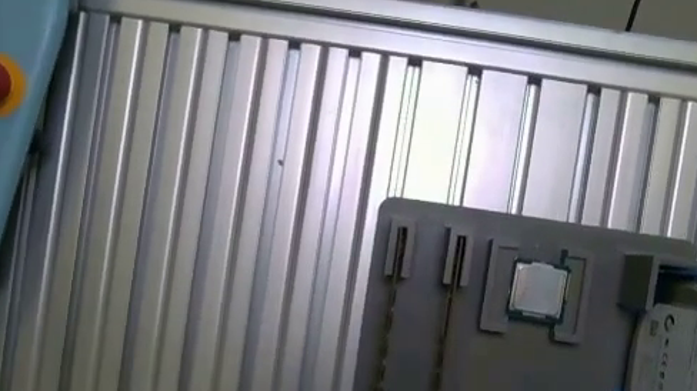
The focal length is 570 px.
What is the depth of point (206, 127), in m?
0.369
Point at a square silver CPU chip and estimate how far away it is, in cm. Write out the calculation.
Position in the image: (537, 284)
Endpoints: (534, 318), (542, 263)
Size in pixels = sqrt((542 - 534)^2 + (318 - 263)^2) = 56 px
True size ≈ 3.4 cm
Distance from the camera = focal length * true size / size in pixels = 570 * 3.4 / 56 = 34.6 cm
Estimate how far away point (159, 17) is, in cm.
36.8
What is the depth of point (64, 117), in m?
0.368
